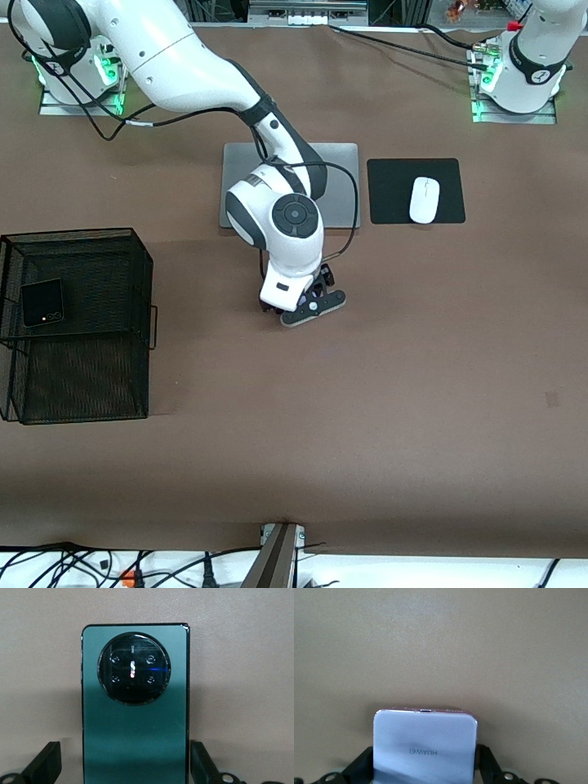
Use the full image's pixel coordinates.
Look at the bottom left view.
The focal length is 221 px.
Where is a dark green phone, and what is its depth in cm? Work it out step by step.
Location: (135, 713)
Edge pixels: (81, 710), (189, 710)
Size in the image = 189 - 81 = 108 px
Actual size ≈ 6.9 cm
Depth = focal length × actual size / size in the image = 221 × 6.9 / 108 = 14.1 cm
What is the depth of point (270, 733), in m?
0.14
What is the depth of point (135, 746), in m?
0.14
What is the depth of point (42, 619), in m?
0.16
